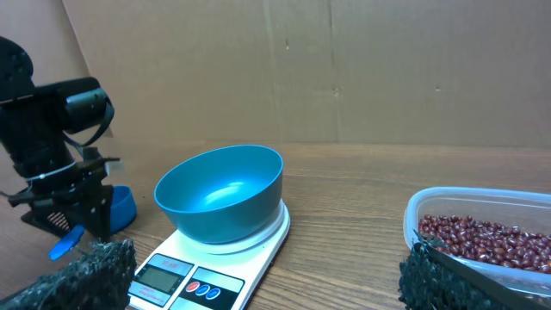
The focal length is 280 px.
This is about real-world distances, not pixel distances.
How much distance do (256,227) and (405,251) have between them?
0.584ft

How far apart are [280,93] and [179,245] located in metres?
0.415

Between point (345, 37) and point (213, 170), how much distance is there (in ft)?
1.200

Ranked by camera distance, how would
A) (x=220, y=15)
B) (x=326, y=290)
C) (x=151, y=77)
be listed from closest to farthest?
(x=326, y=290), (x=220, y=15), (x=151, y=77)

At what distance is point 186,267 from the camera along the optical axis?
0.331m

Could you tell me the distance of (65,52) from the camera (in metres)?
0.932

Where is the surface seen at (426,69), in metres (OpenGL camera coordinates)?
(0.282, 0.156, -0.511)

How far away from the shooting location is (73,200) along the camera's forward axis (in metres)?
0.351

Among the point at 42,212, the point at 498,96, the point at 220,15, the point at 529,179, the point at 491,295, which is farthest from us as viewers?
the point at 220,15

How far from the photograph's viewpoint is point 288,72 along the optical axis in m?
0.626

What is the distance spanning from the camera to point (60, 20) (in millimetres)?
915

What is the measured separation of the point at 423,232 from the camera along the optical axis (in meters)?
0.282

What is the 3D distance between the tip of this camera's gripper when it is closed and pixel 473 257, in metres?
0.237

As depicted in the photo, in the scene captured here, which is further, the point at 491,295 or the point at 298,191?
the point at 298,191

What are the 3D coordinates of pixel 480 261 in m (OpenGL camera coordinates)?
(0.179, -0.093, -0.239)

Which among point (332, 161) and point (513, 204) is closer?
point (513, 204)

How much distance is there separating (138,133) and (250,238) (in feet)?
2.484

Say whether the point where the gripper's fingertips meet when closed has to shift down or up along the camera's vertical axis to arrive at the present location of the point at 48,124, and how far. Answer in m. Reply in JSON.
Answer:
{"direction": "up", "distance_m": 0.071}

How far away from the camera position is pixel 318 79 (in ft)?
1.984

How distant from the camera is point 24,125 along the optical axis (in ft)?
1.051

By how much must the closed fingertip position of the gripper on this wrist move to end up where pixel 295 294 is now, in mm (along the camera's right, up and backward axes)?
(24, -115, -203)

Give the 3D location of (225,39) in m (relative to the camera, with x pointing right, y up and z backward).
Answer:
(-0.111, 0.270, -0.656)

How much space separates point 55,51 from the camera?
0.907m

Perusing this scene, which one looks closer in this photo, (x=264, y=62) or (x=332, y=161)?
(x=332, y=161)

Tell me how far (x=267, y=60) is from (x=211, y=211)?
1.456 feet

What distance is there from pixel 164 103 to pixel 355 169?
0.595 meters

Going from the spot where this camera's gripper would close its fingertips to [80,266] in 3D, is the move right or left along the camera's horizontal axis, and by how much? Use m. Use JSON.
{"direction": "left", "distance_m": 0.050}
